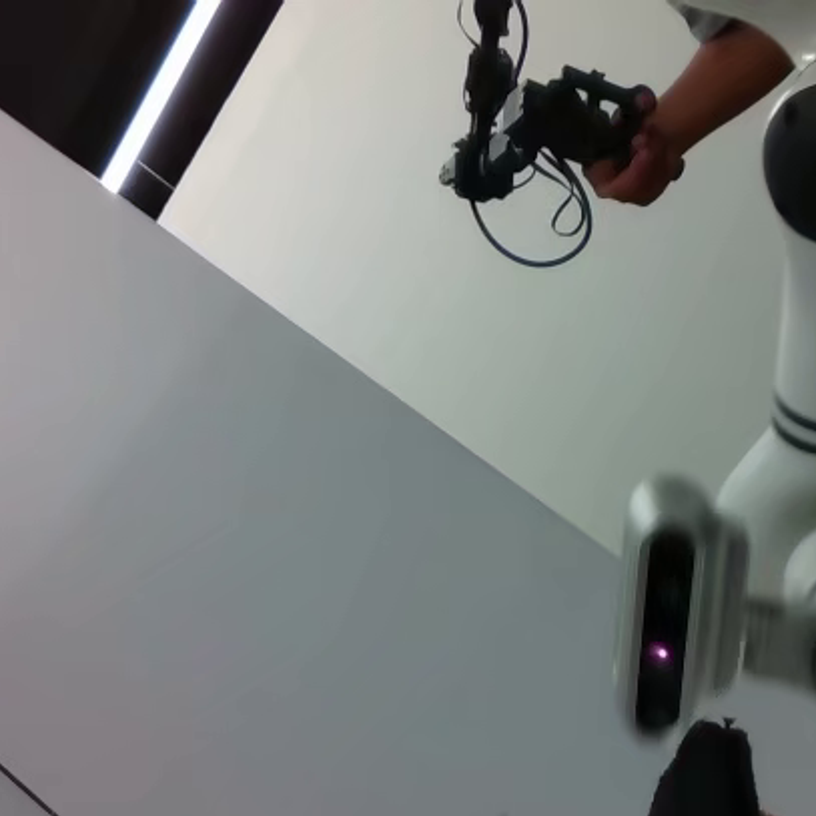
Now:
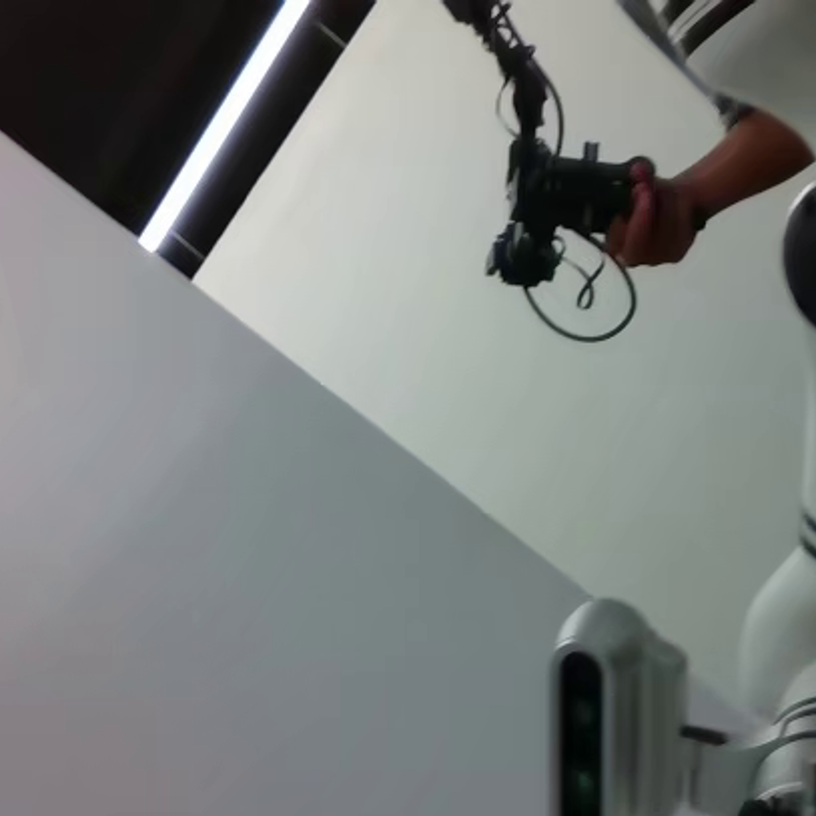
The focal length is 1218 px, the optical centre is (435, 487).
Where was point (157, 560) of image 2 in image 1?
[140, 503]
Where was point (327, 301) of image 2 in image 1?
[297, 233]
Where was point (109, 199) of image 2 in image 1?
[70, 137]
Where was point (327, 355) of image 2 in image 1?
[299, 288]
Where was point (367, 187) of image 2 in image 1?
[333, 114]
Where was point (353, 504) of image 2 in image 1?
[330, 441]
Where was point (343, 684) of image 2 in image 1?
[328, 616]
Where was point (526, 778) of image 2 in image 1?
[507, 699]
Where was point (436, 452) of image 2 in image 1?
[412, 381]
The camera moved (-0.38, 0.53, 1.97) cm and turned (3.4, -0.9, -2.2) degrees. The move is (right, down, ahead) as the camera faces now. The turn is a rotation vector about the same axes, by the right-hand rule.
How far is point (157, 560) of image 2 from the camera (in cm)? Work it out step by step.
Match in image 1: (140, 503)
Lens distortion: small
Without the rotation = (140, 503) rotated by (-3.4, 0.9, 2.2) degrees = (158, 564)
Disparity in y = 564 - 560 = 4 px, too small to triangulate
Estimated depth ≈ 90.5 cm
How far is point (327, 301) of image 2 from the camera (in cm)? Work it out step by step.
Match in image 1: (297, 233)
Lens distortion: small
Without the rotation = (297, 233) rotated by (-3.4, 0.9, 2.2) degrees = (326, 303)
Disparity in y = 303 - 301 = 2 px, too small to triangulate
Estimated depth ≈ 301.8 cm
